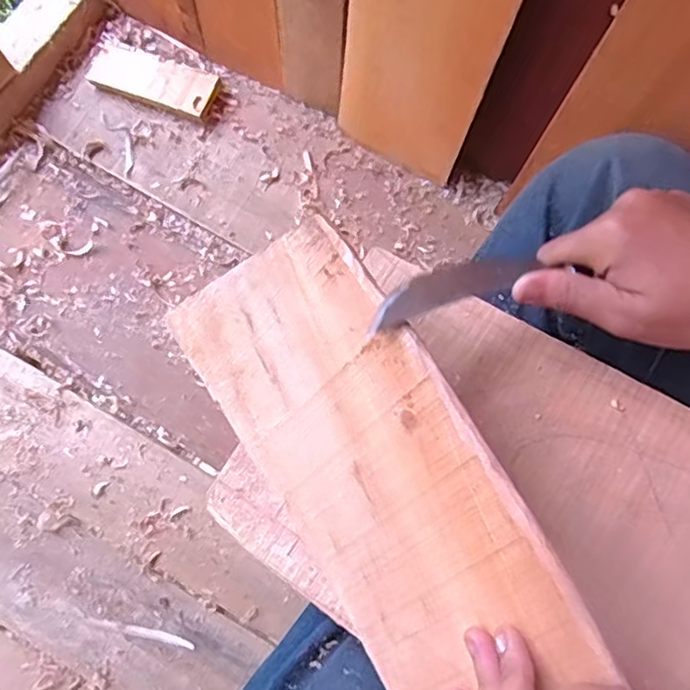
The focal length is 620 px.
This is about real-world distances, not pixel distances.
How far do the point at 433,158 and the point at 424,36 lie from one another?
0.13 metres

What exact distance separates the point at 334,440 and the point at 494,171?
1.192 ft

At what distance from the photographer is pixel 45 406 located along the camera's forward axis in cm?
52.6

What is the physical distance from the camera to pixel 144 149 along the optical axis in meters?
0.58

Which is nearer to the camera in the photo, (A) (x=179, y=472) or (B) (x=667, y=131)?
(B) (x=667, y=131)

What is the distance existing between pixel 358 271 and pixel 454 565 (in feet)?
0.48

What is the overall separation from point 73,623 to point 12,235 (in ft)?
1.11

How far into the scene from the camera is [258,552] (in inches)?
13.89

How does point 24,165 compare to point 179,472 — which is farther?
point 24,165

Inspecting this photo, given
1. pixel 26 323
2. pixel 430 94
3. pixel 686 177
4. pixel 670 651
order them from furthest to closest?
pixel 26 323, pixel 430 94, pixel 686 177, pixel 670 651

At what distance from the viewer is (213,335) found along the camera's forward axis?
0.36 m

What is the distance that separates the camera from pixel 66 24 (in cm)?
58.0

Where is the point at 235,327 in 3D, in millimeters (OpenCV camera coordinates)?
(-61, -10, 347)

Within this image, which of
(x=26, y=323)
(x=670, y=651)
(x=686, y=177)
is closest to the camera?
(x=670, y=651)

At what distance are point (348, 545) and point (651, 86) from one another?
1.085ft

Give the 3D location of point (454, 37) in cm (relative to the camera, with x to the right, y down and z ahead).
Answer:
(7.5, -21.1, 42.4)

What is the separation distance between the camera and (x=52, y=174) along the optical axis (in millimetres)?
579

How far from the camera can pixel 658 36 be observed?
0.35 m

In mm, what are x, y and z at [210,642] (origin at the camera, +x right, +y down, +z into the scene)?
(-106, 235, 491)

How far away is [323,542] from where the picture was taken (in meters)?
0.33

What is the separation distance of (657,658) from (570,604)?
9.0cm

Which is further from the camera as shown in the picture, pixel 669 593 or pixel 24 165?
pixel 24 165

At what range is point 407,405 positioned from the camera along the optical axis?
29.7 centimetres
